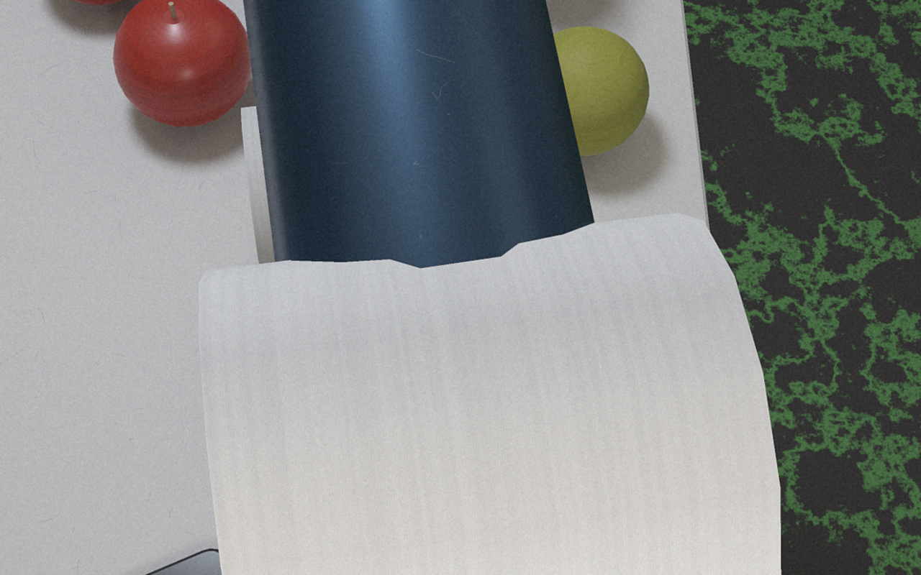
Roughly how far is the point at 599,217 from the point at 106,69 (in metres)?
0.296

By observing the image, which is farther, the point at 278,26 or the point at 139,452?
the point at 139,452

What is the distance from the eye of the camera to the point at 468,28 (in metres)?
0.295

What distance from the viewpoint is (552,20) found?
0.870m

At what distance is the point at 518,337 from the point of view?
0.257 meters

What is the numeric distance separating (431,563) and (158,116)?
23.04 inches

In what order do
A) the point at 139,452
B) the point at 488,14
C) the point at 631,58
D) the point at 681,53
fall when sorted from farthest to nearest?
the point at 681,53
the point at 631,58
the point at 139,452
the point at 488,14

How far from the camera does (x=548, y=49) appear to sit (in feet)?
1.022

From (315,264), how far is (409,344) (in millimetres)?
34

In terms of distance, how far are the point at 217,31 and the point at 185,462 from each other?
229 millimetres

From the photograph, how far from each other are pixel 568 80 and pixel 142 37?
0.225 meters

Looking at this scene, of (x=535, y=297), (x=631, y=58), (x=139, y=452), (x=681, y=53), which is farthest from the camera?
(x=681, y=53)

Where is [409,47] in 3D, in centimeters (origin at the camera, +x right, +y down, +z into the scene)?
(-1.0, -4.7, 29.1)

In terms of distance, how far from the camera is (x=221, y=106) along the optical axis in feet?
2.611

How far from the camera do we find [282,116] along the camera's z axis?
0.302m

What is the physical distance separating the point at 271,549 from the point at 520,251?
0.073 meters

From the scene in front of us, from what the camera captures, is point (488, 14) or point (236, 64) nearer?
point (488, 14)

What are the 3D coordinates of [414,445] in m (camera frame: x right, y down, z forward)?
(-0.008, 0.027, 0.248)

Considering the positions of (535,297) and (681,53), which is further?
(681,53)

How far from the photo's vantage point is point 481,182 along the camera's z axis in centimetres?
28.0

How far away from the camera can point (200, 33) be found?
0.776 meters

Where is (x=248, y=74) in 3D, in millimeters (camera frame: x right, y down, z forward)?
(-116, -117, 805)

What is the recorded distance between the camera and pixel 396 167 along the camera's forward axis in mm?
281
